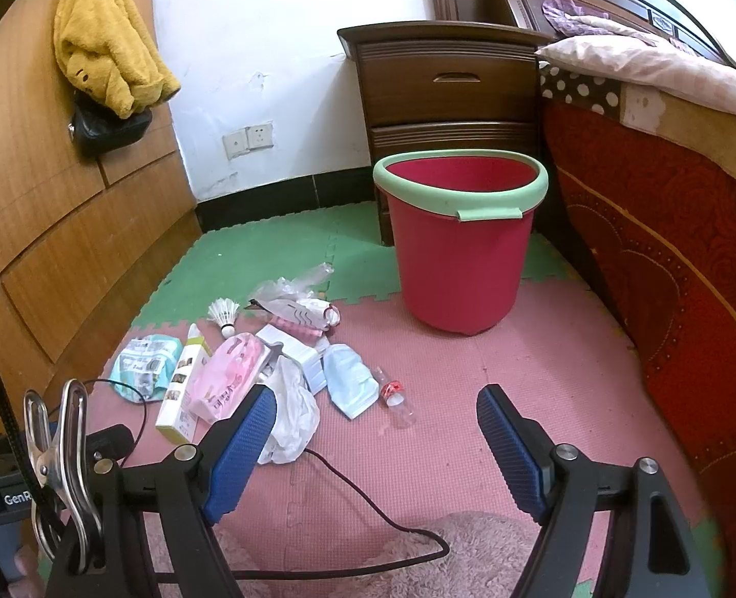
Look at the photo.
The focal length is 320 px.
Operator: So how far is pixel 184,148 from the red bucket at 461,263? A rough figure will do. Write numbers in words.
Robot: Forty-three inches.
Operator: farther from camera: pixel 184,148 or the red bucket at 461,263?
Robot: Pixel 184,148.
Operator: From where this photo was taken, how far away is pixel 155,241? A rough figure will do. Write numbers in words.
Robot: Thirty-two inches.
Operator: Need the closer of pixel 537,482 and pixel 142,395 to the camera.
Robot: Pixel 537,482.
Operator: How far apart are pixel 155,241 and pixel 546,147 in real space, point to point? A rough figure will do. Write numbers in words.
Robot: Forty-three inches.
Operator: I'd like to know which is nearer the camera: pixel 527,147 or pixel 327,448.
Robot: Pixel 327,448.
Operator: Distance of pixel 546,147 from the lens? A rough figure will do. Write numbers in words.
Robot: Twenty-two inches.
